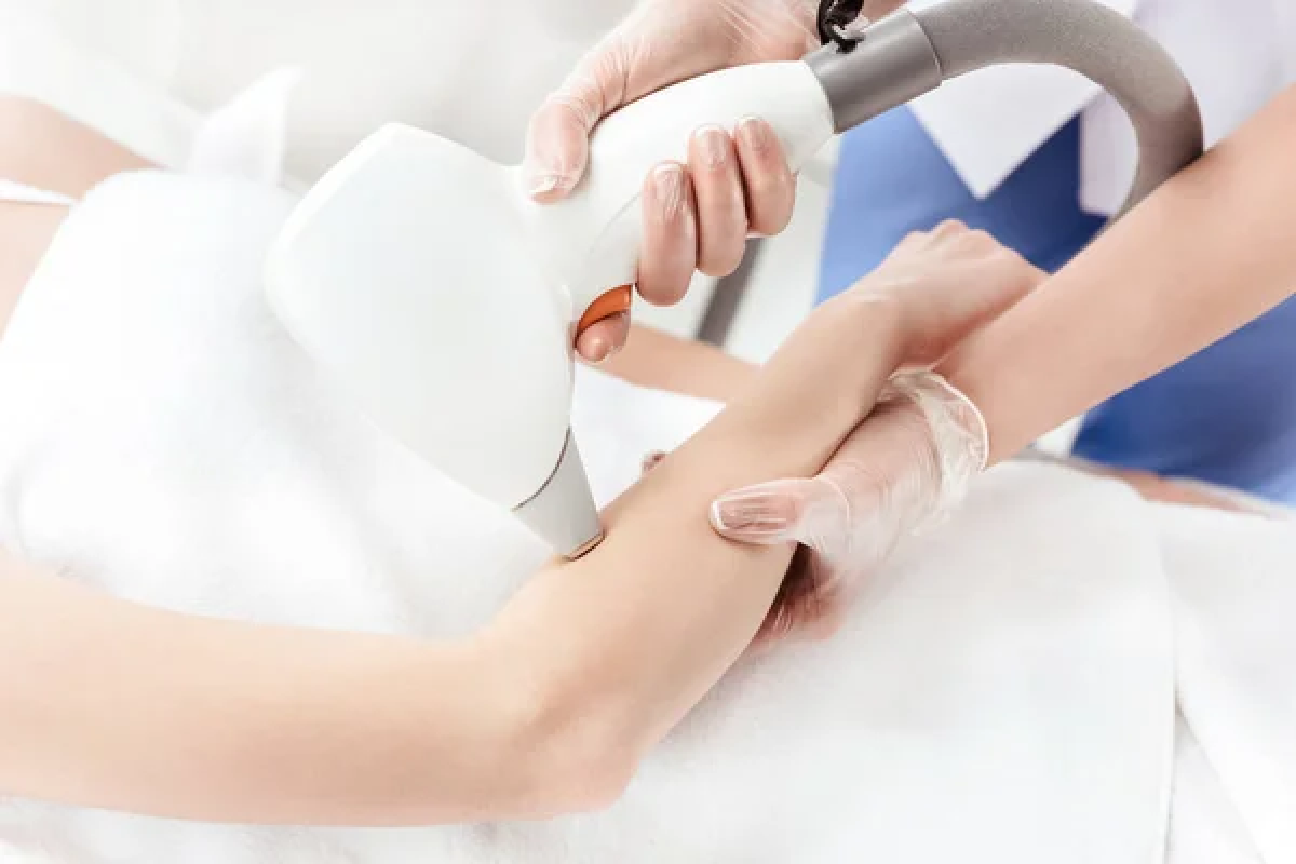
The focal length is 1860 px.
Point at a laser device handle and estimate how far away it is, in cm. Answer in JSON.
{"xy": [651, 141], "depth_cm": 76.4}
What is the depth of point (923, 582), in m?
0.897
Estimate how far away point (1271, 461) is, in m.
1.090
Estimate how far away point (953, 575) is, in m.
0.901
